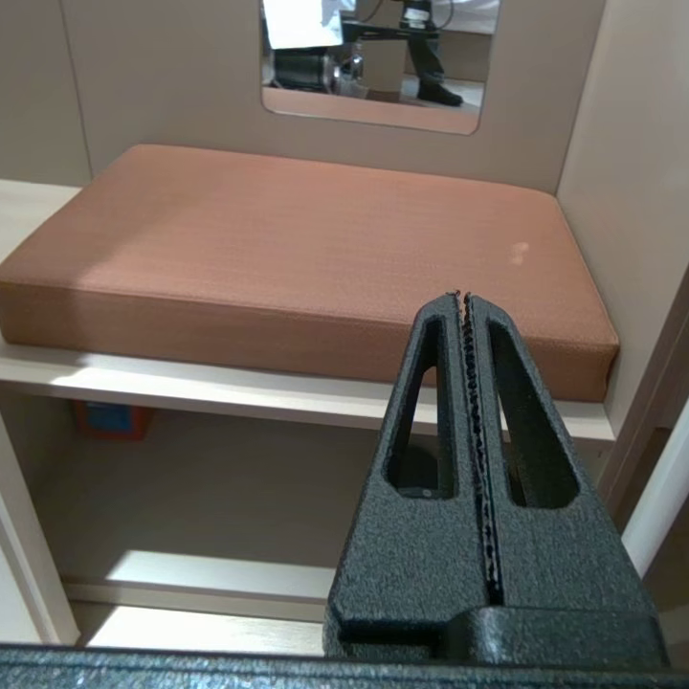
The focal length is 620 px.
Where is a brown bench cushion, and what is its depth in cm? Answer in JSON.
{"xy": [230, 259], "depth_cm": 70.4}
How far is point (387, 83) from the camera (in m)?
0.935
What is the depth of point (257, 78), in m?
0.926
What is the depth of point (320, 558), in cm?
92.7
